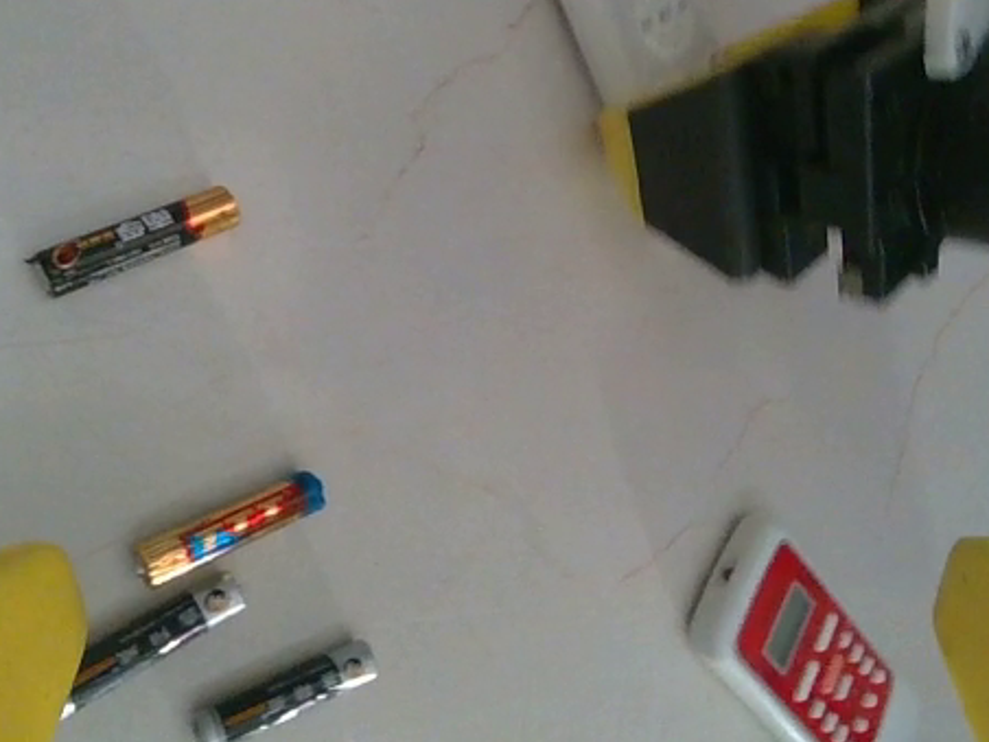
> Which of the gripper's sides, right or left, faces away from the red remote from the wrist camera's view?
left
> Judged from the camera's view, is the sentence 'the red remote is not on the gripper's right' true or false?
false
